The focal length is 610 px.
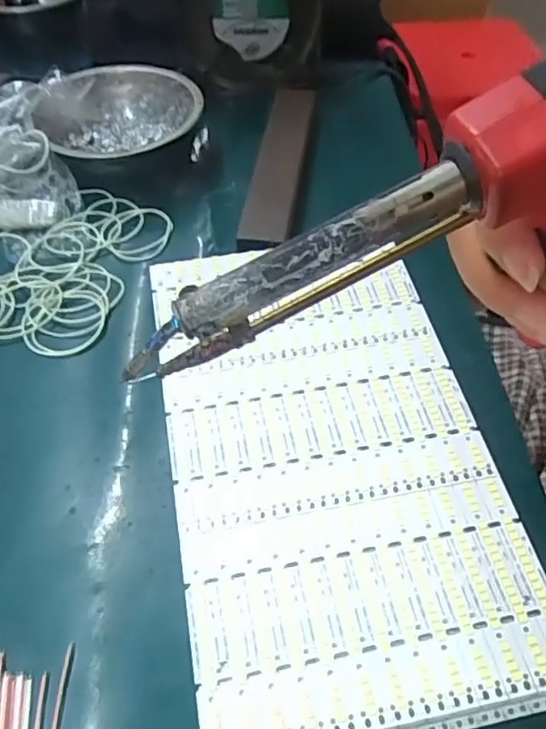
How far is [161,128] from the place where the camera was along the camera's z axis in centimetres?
48.8

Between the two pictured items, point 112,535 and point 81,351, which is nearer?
point 112,535

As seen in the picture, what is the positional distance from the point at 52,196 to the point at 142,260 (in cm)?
9.7

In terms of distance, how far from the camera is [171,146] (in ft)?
1.426

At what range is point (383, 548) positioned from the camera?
0.815 feet

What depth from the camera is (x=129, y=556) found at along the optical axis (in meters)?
0.280

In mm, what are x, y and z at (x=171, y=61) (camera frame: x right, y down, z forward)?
(-86, -258, 534)

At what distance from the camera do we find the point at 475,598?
234mm

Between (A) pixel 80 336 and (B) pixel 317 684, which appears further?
(A) pixel 80 336

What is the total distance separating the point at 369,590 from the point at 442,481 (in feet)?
0.201

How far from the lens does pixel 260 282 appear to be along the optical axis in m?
0.163

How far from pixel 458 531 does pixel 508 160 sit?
158 millimetres

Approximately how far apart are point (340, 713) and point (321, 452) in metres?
0.108

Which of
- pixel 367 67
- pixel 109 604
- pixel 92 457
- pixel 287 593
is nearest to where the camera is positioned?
pixel 287 593

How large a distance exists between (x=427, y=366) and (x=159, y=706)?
0.650 ft

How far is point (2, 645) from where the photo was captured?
25.4 cm

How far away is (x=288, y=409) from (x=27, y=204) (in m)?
0.257

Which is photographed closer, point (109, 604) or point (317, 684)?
point (317, 684)

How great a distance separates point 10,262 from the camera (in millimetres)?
409

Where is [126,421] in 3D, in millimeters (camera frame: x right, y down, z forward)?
(-79, 31, 327)

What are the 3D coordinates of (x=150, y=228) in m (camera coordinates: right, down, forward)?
(-0.085, -0.094, 0.429)

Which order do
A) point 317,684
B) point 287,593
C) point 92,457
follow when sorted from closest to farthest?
point 317,684, point 287,593, point 92,457

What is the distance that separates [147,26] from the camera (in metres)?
0.544
